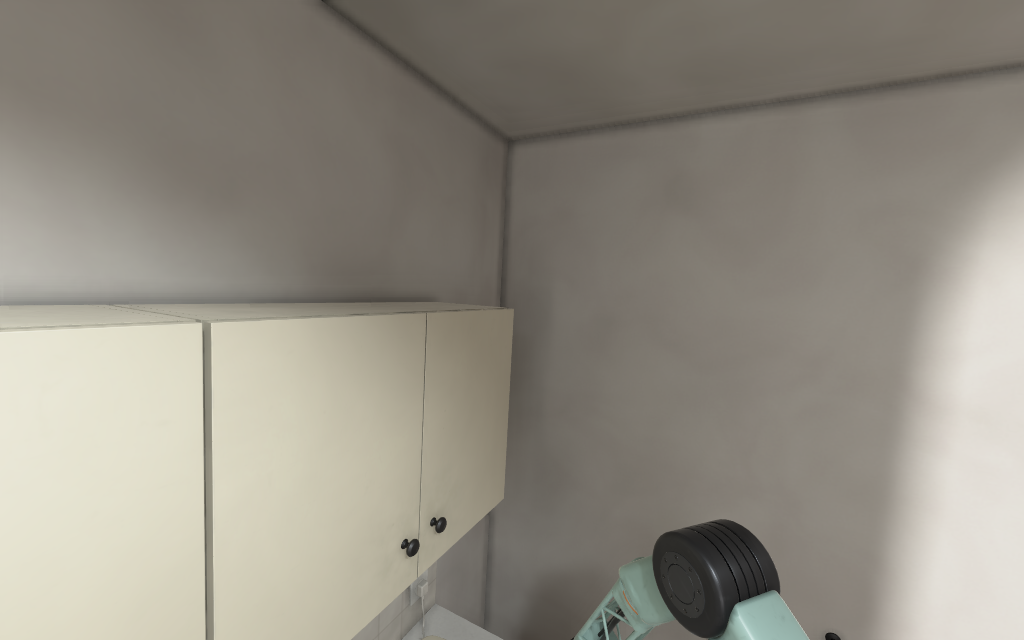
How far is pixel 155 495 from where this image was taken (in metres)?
0.442

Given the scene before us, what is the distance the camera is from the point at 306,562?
24.44 inches

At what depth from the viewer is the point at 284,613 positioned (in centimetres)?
59.5

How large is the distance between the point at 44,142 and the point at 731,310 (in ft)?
5.209

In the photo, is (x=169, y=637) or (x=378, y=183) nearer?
(x=169, y=637)

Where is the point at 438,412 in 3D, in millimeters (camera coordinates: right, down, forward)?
(-168, 211, 891)

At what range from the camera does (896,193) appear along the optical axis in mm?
1097

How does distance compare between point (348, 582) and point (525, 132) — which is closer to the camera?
point (348, 582)

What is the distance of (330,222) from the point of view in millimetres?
945

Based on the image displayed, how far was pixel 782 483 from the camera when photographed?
4.117ft

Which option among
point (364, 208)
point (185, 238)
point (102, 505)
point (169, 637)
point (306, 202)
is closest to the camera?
point (102, 505)

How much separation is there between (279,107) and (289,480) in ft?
2.425

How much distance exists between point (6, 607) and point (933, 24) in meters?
1.718

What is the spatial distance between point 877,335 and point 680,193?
0.713 meters

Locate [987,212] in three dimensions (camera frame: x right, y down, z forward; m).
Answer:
(1.238, -0.280, 1.017)

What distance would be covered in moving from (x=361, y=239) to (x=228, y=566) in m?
0.744

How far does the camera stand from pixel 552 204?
5.174 feet

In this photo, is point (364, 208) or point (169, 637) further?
point (364, 208)

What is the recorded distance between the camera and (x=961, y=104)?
1.030 m

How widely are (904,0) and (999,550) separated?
4.506ft

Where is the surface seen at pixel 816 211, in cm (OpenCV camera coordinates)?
(92.1, -32.8, 118.2)

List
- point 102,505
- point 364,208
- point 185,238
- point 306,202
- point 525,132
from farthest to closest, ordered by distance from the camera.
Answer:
point 525,132
point 364,208
point 306,202
point 185,238
point 102,505

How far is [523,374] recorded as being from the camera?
65.91 inches
